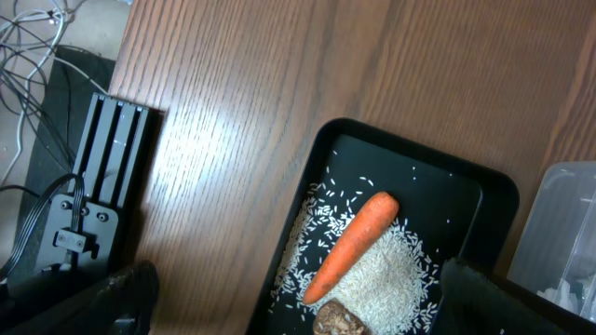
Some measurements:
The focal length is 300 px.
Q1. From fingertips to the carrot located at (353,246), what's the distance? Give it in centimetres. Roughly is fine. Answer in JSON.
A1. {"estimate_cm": 20}

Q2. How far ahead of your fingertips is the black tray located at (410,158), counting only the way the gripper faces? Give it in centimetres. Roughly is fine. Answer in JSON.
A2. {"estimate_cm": 20}

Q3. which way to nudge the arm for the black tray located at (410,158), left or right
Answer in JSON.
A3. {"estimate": "right"}

